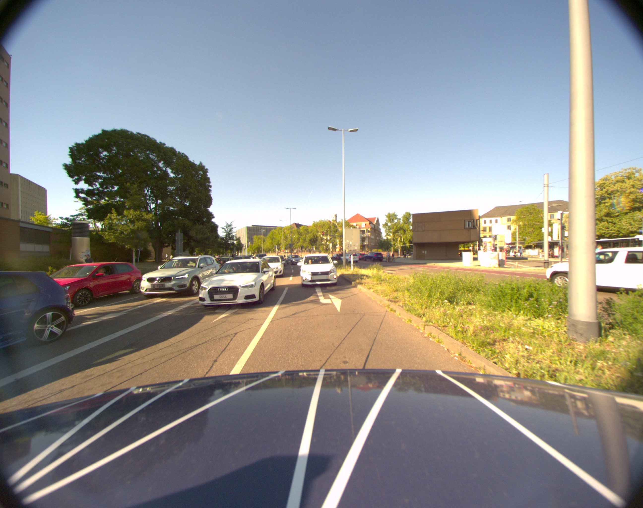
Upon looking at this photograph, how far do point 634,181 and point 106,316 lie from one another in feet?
300

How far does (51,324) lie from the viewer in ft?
14.3

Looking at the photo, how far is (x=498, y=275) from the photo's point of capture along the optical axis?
45.2 feet

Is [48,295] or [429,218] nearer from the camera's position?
[48,295]

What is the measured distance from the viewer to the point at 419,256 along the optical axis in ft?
130

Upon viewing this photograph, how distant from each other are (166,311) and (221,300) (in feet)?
8.10

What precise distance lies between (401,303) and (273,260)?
10.9 m

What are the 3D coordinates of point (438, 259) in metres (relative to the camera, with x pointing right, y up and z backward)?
(19.23, -0.48, -37.40)

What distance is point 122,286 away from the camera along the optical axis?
9399mm

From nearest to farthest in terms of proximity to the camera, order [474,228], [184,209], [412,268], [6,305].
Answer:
[6,305] < [412,268] < [184,209] < [474,228]

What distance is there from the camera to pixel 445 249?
37910 mm

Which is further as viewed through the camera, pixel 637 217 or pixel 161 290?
pixel 637 217

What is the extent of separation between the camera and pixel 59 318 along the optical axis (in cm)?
450

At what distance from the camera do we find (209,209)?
125 feet

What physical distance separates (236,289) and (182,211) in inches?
1252

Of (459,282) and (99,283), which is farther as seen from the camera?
(99,283)

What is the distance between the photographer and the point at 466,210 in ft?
110

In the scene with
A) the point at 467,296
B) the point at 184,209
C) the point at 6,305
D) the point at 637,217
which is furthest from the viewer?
the point at 637,217

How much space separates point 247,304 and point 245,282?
67 centimetres

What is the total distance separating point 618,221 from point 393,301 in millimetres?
81661

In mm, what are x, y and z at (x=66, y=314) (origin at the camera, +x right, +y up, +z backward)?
(-5272, -1192, -4647)

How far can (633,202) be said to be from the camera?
50.3 m

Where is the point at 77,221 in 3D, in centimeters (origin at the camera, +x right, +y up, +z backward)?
(-2201, 316, -2027)
